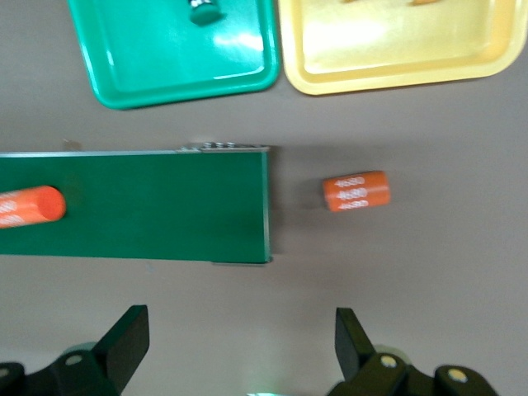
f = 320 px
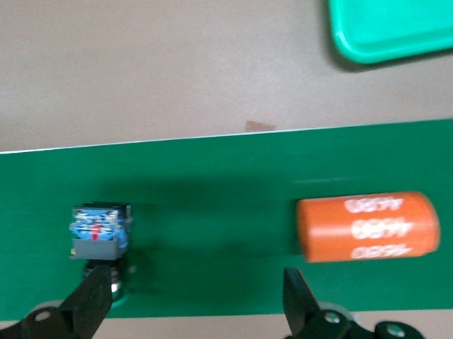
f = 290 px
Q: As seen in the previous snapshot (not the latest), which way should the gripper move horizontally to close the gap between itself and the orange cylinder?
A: Left
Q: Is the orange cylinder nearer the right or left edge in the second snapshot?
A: Right
